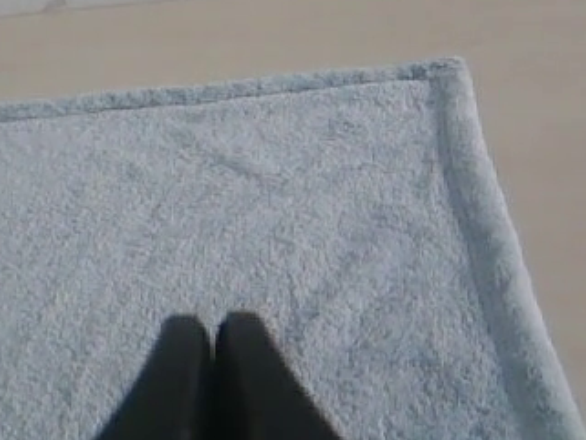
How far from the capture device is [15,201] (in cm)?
47.0

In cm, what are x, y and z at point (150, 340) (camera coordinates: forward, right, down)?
(38.1, -6.0, 5.1)

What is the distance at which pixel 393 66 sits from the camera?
1.759 feet

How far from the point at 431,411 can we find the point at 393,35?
30.0 centimetres

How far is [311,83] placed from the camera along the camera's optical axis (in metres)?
0.532

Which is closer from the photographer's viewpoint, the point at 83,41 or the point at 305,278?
the point at 305,278

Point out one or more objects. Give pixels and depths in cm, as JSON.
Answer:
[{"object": "towel", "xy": [4, 289], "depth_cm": 41.6}]

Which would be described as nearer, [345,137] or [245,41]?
[345,137]

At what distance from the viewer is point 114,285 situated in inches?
16.14

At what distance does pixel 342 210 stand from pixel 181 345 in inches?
13.11

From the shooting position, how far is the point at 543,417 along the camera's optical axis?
0.338 meters

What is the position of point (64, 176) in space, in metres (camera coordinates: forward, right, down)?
(0.484, -0.125, -0.024)

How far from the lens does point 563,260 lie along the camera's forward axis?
1.304 ft

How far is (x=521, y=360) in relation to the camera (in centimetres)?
35.8

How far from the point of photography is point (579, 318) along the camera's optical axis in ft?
1.217

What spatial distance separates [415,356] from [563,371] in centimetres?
5.3

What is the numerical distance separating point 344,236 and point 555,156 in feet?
0.384

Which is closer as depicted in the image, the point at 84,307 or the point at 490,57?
the point at 84,307
